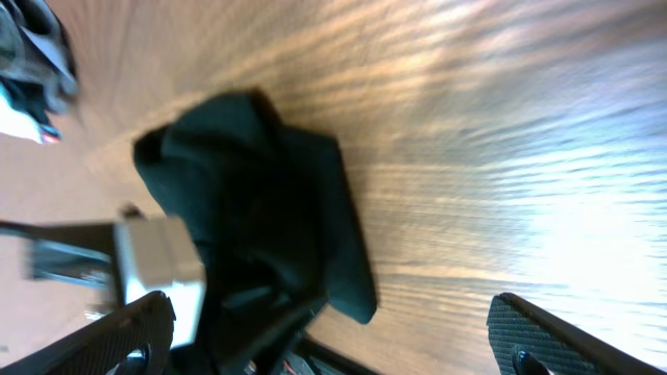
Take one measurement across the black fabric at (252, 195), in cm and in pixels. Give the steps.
Physical span ≈ 16.2 cm
Edge pixels: (213, 99), (303, 317)
Apparent span = √((303 − 213)² + (317 − 99)²) = 236 px
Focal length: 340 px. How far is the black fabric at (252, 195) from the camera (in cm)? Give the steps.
Depth = focal length × physical span ÷ apparent span = 340 × 16.2 ÷ 236 = 23.3 cm
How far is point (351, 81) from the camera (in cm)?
17.6
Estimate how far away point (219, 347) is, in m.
0.16
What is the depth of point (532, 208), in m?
0.15
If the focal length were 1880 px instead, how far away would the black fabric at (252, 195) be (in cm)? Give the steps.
Depth = focal length × physical span ÷ apparent span = 1880 × 16.2 ÷ 236 = 129.1 cm
